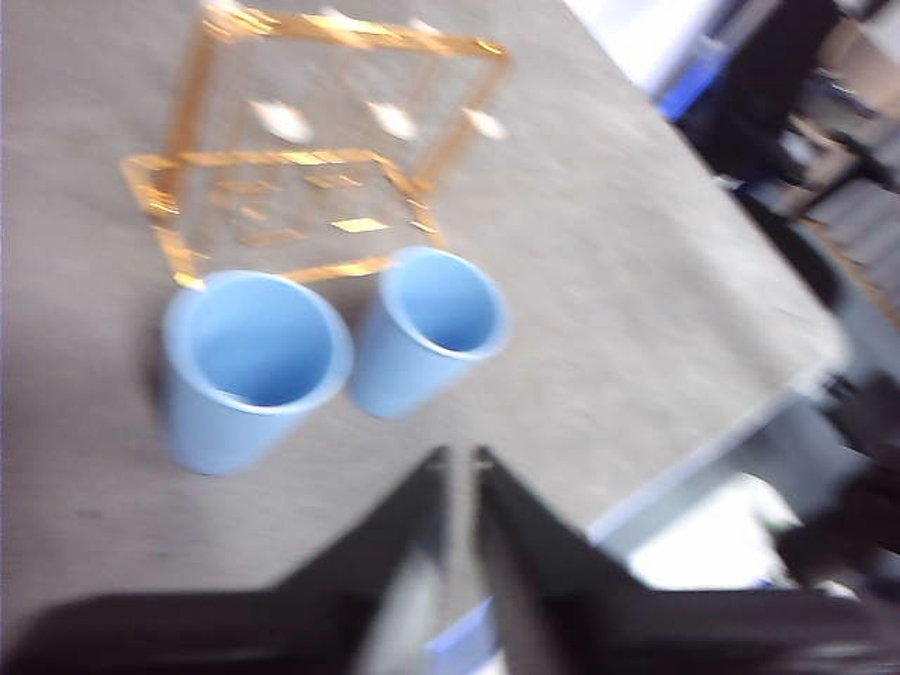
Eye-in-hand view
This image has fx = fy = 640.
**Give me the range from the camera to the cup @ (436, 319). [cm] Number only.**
45.5

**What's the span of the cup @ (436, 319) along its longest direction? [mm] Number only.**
117

